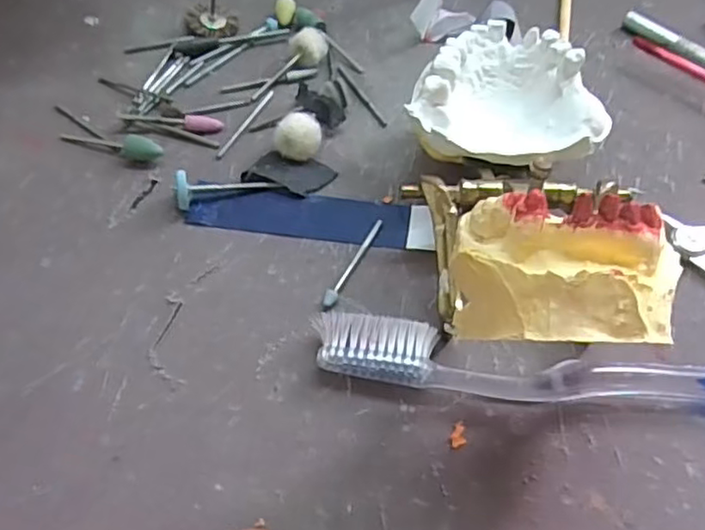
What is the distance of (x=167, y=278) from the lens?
0.236 meters

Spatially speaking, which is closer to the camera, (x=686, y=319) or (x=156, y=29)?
(x=686, y=319)

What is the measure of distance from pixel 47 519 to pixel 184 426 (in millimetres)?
44

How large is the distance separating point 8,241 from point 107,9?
0.452 feet

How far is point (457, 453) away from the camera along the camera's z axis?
0.200 meters

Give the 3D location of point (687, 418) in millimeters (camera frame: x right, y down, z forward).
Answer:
(105, 48, 208)

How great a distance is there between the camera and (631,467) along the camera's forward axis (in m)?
0.199

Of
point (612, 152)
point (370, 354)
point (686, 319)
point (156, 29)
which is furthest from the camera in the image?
point (156, 29)

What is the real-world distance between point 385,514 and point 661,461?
0.085m

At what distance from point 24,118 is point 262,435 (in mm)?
180

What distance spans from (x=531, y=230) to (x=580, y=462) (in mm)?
85

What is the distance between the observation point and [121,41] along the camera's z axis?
310 mm

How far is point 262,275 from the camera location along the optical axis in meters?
0.237

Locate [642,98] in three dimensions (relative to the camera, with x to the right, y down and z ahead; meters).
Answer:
(0.130, -0.075, 0.296)

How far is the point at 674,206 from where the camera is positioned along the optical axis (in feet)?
0.848

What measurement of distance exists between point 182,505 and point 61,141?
16.5 centimetres

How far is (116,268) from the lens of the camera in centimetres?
24.0

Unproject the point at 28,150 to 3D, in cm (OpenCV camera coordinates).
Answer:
(-13.3, -4.7, 27.3)

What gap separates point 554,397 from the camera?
0.687ft

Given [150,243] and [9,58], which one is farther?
[9,58]

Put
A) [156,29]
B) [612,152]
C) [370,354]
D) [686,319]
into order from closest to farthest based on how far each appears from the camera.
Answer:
[370,354]
[686,319]
[612,152]
[156,29]

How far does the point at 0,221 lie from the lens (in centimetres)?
25.2

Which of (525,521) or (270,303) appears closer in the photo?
(525,521)
